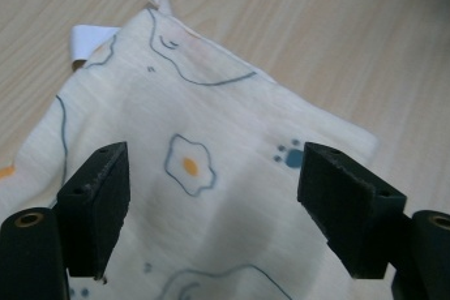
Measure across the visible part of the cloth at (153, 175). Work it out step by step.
Real size ≈ 14.8 cm
Endpoints: (47, 112), (316, 272)
Size in the image = √((316 − 47)² + (272 − 112)²) = 313 px
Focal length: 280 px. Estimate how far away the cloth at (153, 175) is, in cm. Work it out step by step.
Depth = focal length × real size / size in the image = 280 × 14.8 / 313 = 13.2 cm
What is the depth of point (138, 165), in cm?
14.1
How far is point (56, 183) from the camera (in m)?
0.126
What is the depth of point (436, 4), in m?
0.194
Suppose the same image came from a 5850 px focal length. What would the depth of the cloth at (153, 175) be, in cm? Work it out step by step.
Depth = focal length × real size / size in the image = 5850 × 14.8 / 313 = 276.6 cm
